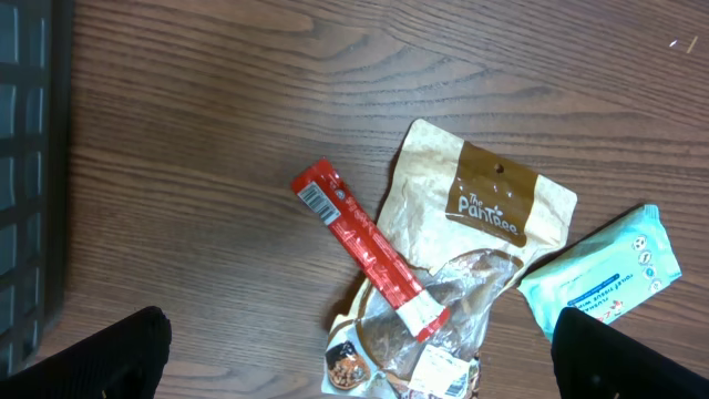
With image x growing to the right, if the target is the red stick packet at pixel x=318, y=186 and the gripper is at the teal pack, is the error (target x minus gripper x) positive or negative? negative
In a horizontally flipped copy of this image, which side of the red stick packet at pixel x=318, y=186 would the teal pack be on, left or right? left
